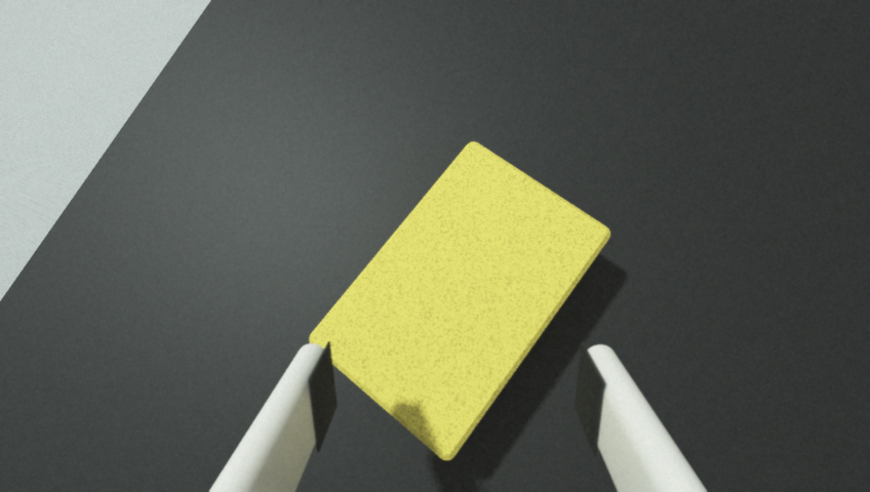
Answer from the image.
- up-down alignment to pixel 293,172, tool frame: 4 cm up
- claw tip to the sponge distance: 5 cm
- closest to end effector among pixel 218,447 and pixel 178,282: pixel 218,447
